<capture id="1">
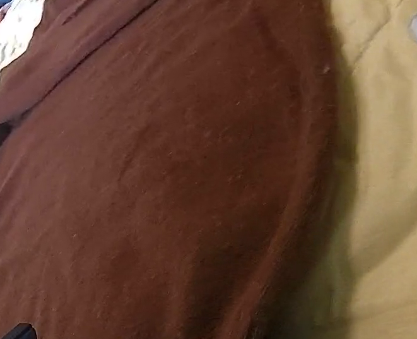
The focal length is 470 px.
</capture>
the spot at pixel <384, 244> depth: 128 mm
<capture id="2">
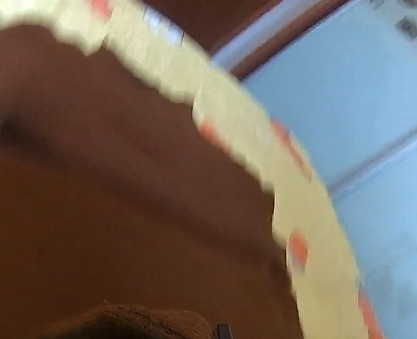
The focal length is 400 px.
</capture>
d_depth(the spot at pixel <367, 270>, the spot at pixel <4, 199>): 854 mm
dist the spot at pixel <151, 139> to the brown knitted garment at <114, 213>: 130 mm
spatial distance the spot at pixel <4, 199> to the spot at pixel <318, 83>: 1465 mm
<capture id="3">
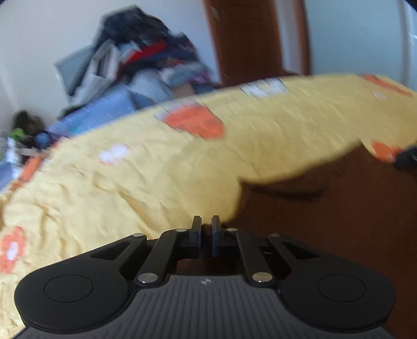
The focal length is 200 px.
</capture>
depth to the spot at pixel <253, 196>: 179 mm
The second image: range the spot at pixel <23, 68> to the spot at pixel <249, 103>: 655 mm
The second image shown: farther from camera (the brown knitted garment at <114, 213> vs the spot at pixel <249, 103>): The spot at pixel <249, 103>
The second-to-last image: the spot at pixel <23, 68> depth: 304 mm
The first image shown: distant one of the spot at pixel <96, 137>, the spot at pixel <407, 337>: The spot at pixel <96, 137>
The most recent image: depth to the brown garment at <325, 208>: 146 mm
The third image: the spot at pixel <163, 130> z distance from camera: 318 mm
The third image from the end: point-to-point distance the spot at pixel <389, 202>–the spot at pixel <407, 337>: 40 mm
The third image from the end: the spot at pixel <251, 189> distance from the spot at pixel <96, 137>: 142 mm
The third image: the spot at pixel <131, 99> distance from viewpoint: 620 mm
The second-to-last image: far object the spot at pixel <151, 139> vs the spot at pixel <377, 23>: The spot at pixel <377, 23>
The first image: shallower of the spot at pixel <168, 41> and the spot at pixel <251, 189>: The spot at pixel <251, 189>
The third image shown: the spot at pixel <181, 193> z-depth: 202 mm
